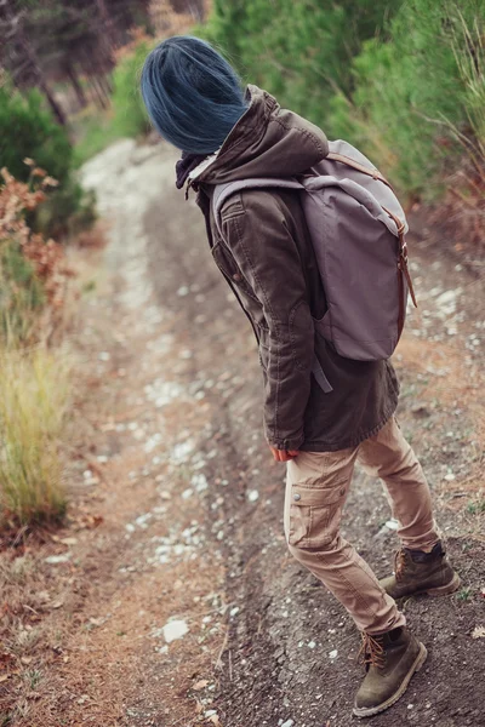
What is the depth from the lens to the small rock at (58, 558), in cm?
362.7
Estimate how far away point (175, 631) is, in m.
3.040
